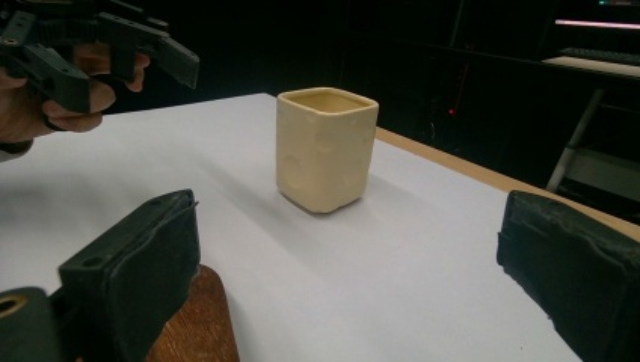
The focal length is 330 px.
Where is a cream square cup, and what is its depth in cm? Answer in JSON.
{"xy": [328, 116], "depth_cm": 28.1}
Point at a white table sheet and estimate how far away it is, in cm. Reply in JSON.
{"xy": [370, 282], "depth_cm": 26.2}
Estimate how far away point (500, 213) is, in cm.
36.8
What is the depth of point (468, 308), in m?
0.246
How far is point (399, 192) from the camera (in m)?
0.392
